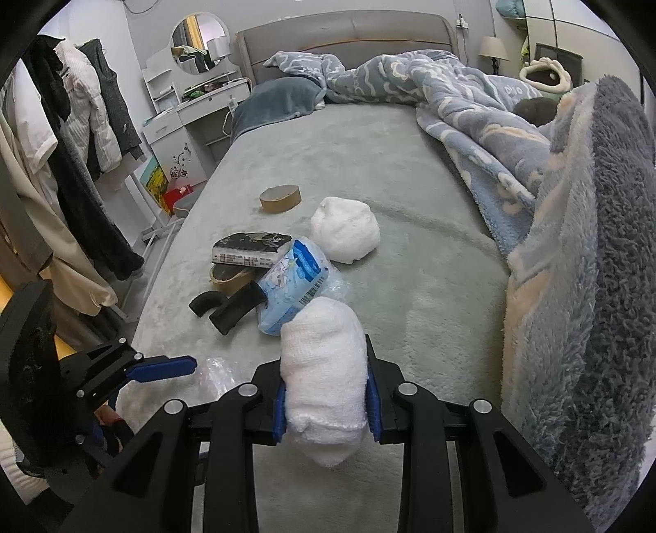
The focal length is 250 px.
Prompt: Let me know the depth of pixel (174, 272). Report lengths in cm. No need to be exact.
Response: 30 cm

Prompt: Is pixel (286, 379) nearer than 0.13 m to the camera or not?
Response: Yes

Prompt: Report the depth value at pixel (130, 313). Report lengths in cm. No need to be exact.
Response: 86 cm

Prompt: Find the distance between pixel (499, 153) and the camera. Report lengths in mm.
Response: 243 mm

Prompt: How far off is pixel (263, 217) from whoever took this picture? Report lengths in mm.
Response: 335 mm

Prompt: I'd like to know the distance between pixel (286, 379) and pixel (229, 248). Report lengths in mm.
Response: 181 mm

